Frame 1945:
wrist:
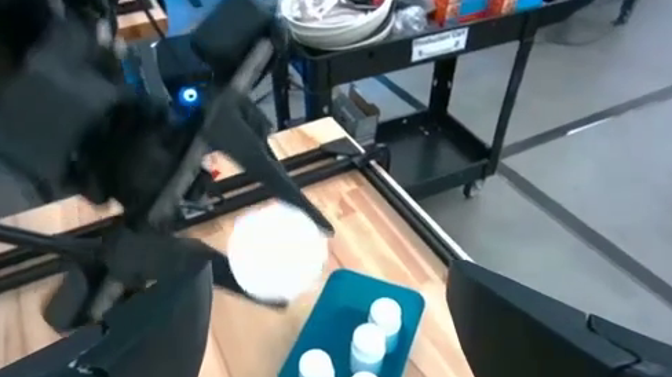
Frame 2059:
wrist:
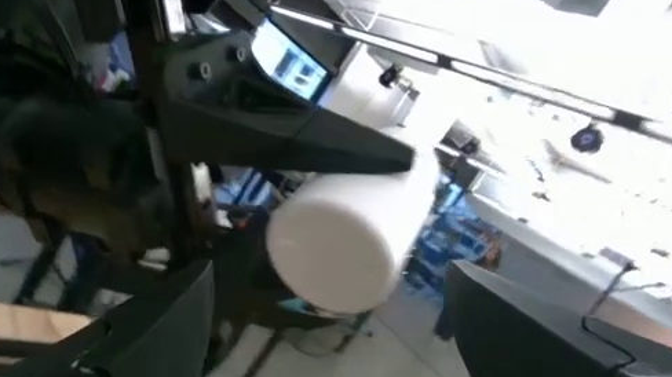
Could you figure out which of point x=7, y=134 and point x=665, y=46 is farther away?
point x=665, y=46

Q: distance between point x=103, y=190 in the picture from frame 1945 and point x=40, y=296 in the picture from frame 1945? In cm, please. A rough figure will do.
58

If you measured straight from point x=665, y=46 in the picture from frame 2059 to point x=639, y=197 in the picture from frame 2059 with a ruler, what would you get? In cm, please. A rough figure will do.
197

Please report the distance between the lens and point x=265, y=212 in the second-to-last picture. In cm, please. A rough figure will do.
18

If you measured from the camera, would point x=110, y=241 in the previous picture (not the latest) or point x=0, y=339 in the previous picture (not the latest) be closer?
point x=110, y=241 in the previous picture (not the latest)

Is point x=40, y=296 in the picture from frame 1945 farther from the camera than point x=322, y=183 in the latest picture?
Yes.

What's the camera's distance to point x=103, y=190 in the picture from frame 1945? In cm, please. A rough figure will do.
20

